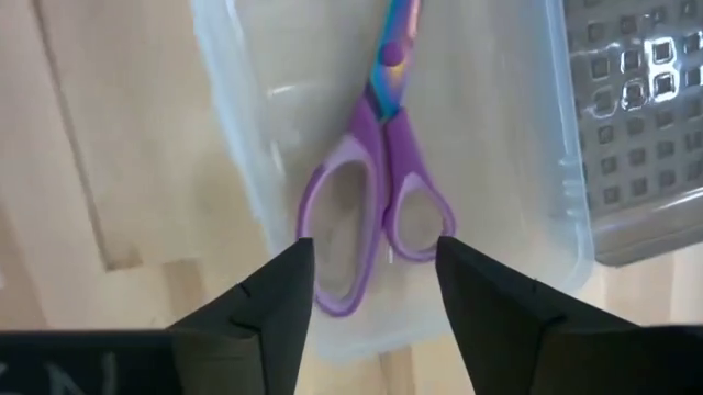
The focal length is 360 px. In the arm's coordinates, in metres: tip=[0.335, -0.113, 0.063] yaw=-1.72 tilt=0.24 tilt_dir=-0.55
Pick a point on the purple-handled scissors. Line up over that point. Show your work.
Purple-handled scissors: pixel (378, 188)
Where the gripper would land: (358, 215)
Offset right in the image ≈ 0.009 m
Offset up in the image ≈ 0.014 m
Image right, in the arm's axes = (cos(yaw), sin(yaw)) = (cos(-1.72), sin(-1.72)) = (-0.149, -0.989)
Image up, in the arm's axes = (-sin(yaw), cos(yaw)) = (0.989, -0.149)
Move = offset right × image right + offset up × image up = 0.009 × (-0.149, -0.989) + 0.014 × (0.989, -0.149) = (0.013, -0.011) m
New position = tip + move = (0.335, -0.113) + (0.013, -0.011) = (0.348, -0.124) m
Length of the move = √(0.013² + (-0.011)²) = 0.017 m
Lined up already (within 0.02 m)? 0.017 < 0.02, so yes
